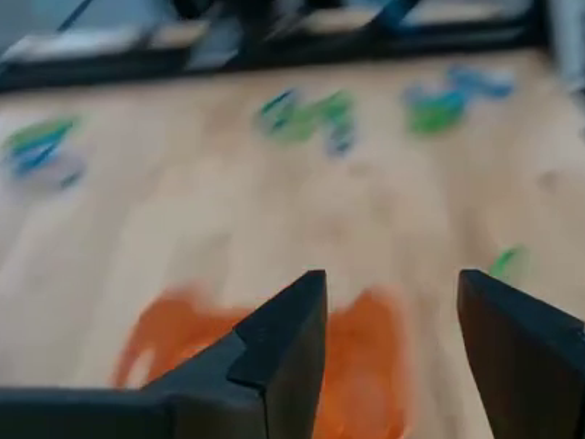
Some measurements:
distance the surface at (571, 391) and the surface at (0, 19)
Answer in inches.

157.2 in

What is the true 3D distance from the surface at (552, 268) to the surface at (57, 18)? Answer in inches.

140.9 in

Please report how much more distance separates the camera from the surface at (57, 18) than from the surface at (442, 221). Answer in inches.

110.7 in

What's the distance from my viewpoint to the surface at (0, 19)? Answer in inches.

129.8 in

